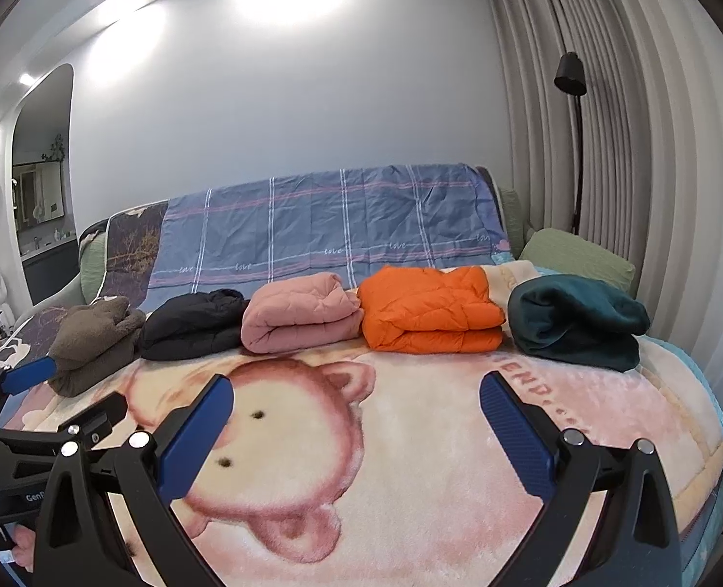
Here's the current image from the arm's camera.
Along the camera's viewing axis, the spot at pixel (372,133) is 1.291 metres out.
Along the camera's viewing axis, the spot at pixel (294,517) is 0.222 metres out.
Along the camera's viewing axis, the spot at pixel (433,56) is 1.182 metres out.
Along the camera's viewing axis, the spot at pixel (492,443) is 0.276 metres out.
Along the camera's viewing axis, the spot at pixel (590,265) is 0.793 metres out.
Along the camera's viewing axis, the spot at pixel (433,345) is 0.455 metres out.
